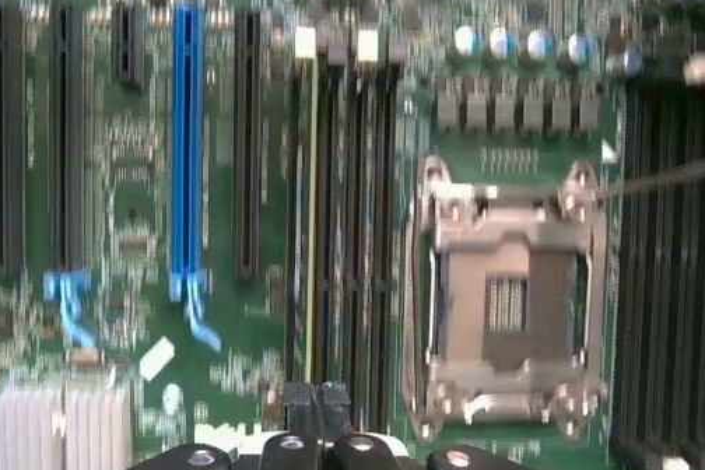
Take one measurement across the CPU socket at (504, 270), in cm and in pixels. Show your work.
Real span ≈ 8.6 cm
Endpoints: (503, 422), (505, 187)
Span in pixels = √((505 - 503)² + (422 - 187)²) = 235 px
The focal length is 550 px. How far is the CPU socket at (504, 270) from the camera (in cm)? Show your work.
Distance from the camera = focal length · real span / span in pixels = 550 · 8.6 / 235 = 20.1 cm
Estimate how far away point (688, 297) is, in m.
0.205
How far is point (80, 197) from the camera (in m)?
0.189
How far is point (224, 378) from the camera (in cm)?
19.7
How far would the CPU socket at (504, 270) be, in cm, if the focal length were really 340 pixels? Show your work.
Distance from the camera = focal length · real span / span in pixels = 340 · 8.6 / 235 = 12.4 cm
